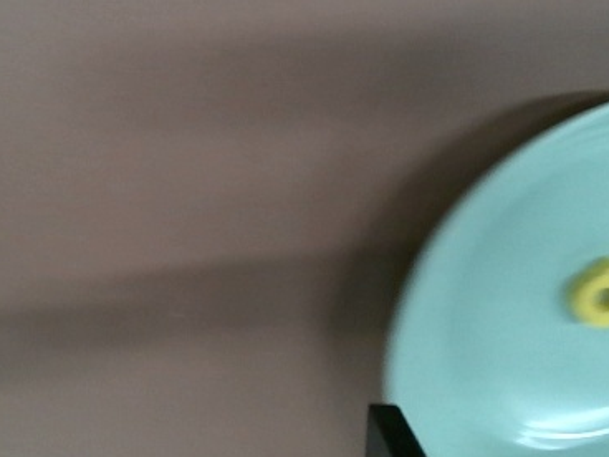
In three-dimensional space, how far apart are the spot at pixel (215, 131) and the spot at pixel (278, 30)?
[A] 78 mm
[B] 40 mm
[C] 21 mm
B
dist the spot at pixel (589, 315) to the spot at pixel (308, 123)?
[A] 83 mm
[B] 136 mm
B
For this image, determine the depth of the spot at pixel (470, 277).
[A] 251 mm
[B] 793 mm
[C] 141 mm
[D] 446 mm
A
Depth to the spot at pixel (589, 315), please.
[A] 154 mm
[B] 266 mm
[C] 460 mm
B
